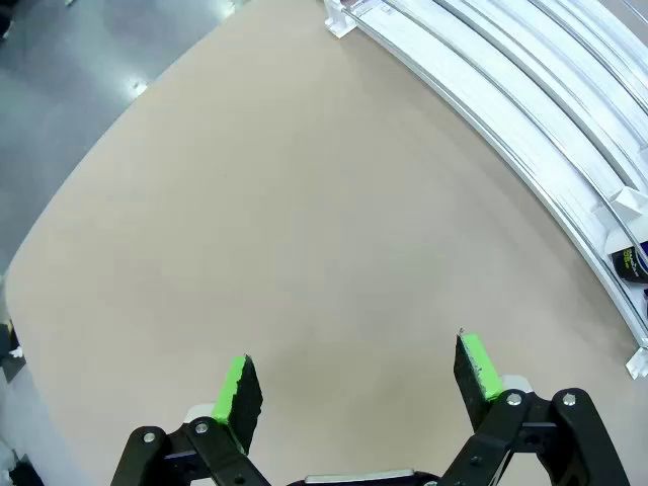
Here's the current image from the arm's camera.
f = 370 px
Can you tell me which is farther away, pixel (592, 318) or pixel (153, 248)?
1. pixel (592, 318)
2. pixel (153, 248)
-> 2.
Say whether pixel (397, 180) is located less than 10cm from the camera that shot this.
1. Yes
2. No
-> 2.
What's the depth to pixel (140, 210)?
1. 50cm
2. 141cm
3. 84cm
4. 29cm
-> 4.
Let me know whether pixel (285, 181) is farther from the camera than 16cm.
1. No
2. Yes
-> 2.
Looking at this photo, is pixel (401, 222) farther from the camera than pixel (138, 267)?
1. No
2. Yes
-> 1.
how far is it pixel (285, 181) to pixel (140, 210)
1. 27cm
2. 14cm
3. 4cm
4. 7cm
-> 2.
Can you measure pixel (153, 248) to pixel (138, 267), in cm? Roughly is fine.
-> 2cm.
